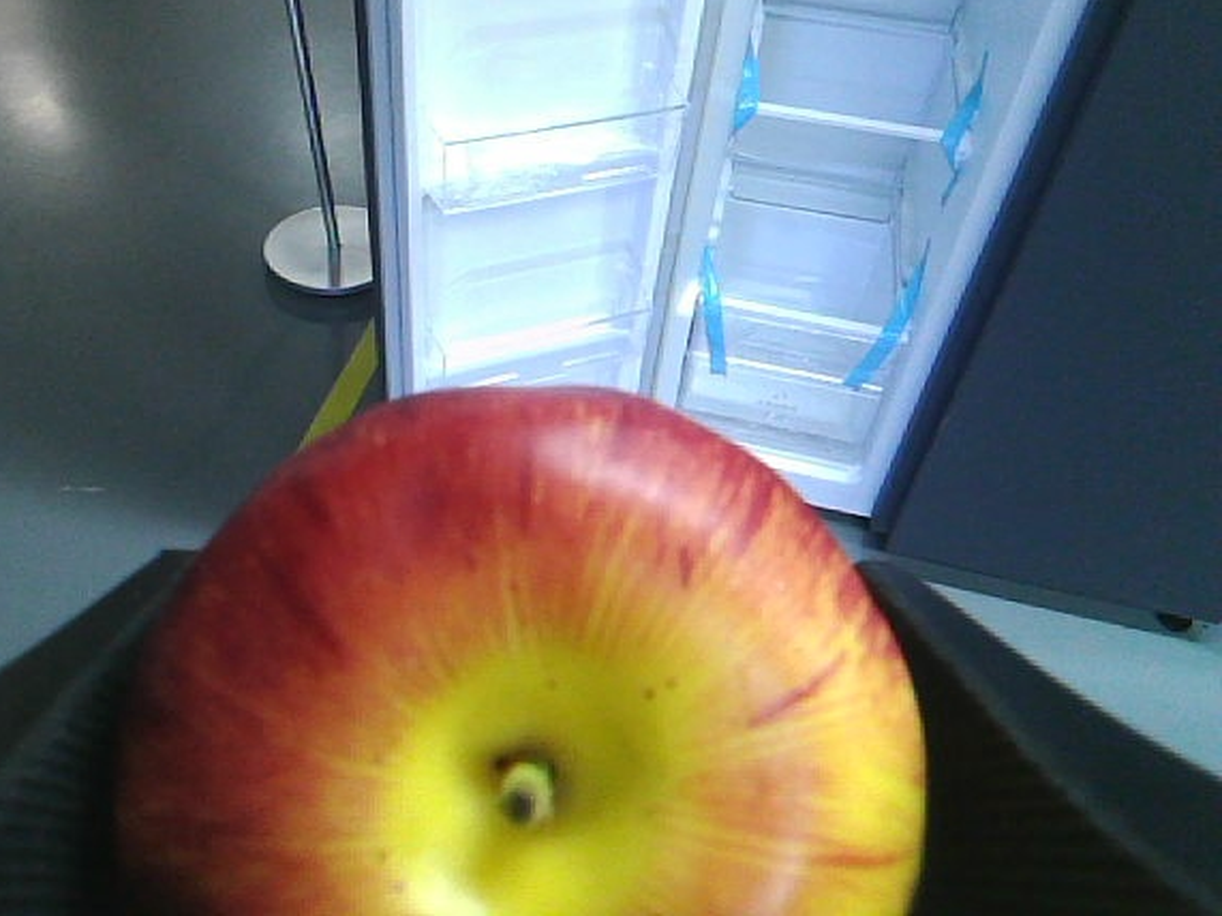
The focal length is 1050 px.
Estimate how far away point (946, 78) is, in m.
1.528
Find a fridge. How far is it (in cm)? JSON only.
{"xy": [700, 140], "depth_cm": 121.7}
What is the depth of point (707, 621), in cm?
8.6
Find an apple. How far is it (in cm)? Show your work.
Pixel: (521, 653)
Endpoints: (144, 651), (897, 651)
Span in the image = 897 - 144 = 753 px
Actual span ≈ 6.5 cm
Distance from the camera = focal length · actual span / span in the image = 1050 · 6.5 / 753 = 9.1 cm
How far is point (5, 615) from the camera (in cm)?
148.2
